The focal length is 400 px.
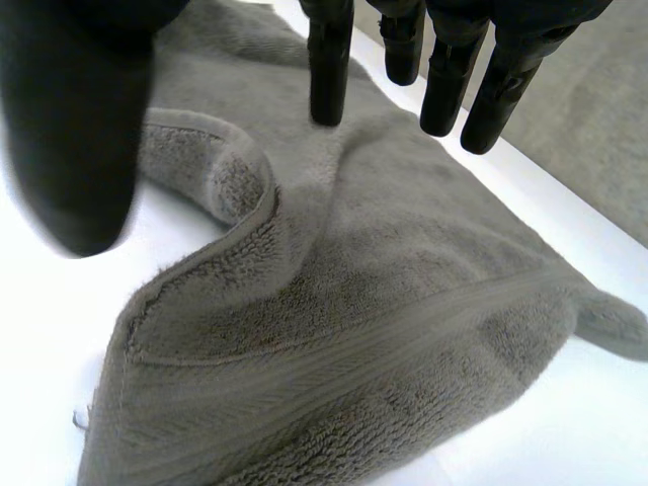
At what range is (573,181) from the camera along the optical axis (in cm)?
60.4

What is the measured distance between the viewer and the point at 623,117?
0.548m

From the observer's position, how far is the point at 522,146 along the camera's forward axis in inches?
25.78

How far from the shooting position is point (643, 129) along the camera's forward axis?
0.533 meters

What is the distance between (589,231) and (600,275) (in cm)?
10.4

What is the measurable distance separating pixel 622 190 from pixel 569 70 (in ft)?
0.638

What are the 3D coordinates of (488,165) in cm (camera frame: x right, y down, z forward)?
(23.5, -10.4, 55.7)

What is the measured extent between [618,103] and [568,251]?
262 mm

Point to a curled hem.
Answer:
(228, 177)

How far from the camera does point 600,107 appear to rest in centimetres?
56.6

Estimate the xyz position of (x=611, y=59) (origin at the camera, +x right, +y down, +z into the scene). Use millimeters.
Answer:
(405, -252, 551)

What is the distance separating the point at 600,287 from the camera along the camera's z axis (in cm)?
42.1

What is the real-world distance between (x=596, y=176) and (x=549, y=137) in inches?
3.66

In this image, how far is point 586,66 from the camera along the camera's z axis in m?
0.573

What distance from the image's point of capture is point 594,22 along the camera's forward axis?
1.836ft
